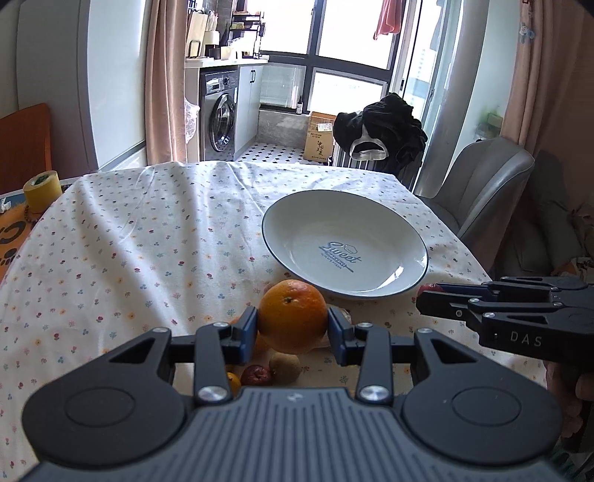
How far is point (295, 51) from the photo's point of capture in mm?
2268

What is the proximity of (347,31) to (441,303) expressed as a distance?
111.53 inches

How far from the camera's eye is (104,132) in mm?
773

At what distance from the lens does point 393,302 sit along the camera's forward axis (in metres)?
0.298

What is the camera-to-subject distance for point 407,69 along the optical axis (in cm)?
174.9

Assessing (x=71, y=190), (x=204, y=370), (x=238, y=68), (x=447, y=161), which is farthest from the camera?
(x=238, y=68)

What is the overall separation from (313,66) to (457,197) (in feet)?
6.745

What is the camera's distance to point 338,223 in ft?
1.278

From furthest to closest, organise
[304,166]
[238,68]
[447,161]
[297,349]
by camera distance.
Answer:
[238,68] → [447,161] → [304,166] → [297,349]

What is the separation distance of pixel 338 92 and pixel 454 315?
9.426ft

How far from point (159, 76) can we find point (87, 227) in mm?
967

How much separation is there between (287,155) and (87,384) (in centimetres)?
269.0

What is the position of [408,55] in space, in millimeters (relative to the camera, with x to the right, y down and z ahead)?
(937, -1564, 1697)

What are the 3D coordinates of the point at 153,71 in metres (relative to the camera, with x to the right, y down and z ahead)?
(-0.600, -0.752, 0.890)

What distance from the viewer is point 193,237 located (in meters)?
0.331

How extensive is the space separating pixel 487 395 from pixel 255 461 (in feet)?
0.185

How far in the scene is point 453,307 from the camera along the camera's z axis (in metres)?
0.167

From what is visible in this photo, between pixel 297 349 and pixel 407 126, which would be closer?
pixel 297 349

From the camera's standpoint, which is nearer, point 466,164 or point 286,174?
point 286,174

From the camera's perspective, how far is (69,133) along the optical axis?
2.244 feet

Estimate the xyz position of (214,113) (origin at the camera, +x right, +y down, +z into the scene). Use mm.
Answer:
(-520, -881, 1614)

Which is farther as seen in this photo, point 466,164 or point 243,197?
point 466,164

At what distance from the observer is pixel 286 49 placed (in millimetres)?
2266
